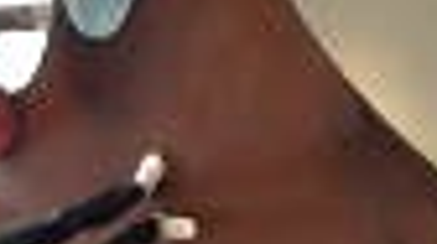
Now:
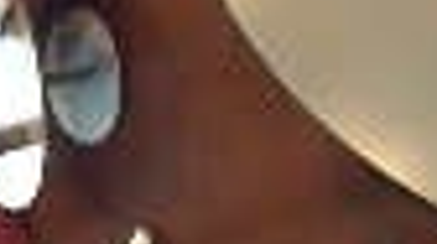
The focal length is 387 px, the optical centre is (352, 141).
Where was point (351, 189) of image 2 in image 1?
[341, 132]
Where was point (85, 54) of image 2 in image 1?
out of view
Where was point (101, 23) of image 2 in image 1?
out of view
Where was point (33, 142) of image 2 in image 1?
[38, 27]
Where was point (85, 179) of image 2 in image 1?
[83, 71]
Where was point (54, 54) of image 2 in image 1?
out of view
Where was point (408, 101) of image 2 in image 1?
[410, 42]
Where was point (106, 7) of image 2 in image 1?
out of view
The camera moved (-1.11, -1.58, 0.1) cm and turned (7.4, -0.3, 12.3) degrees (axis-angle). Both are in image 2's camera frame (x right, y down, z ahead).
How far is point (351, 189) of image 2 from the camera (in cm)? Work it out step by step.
In image 1: (341, 132)
Lens distortion: small
Corrected for the turn = (341, 132) rotated by (-7.4, 0.3, -12.3) degrees = (347, 184)
Parallax in y = 184 − 189 = -5 px, too small to triangulate
Depth ≈ 120.3 cm
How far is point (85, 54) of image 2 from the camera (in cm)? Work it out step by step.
In image 1: out of view, so can't triangulate
Depth ≈ 140.7 cm
